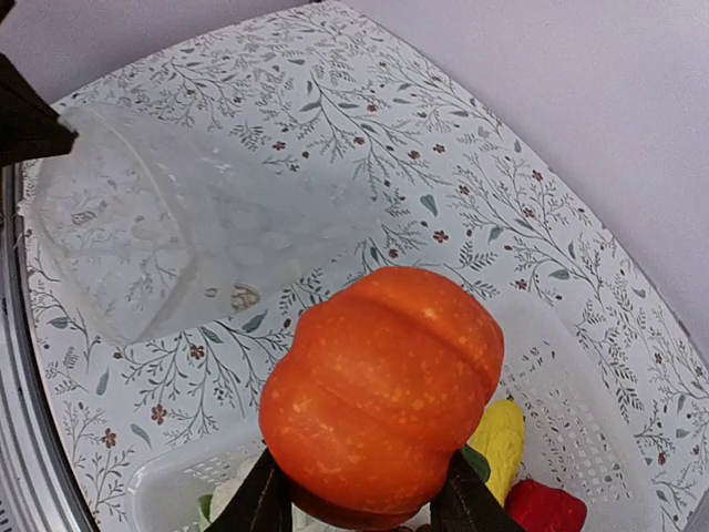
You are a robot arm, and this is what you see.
- the surface at (300, 241) observed depth: 404 mm
- estimated depth of the orange pumpkin located at (382, 388): 71 mm
- the surface at (356, 144) camera depth: 478 mm
- the surface at (667, 103) depth estimate: 303 mm
- the surface at (191, 411) depth (from camera): 311 mm
- estimated 3D distance, the orange pumpkin located at (382, 388) to the surface at (300, 241): 343 mm
- the surface at (356, 144) distance from the surface at (191, 411): 372 mm
- distance camera to the surface at (79, 71): 534 mm
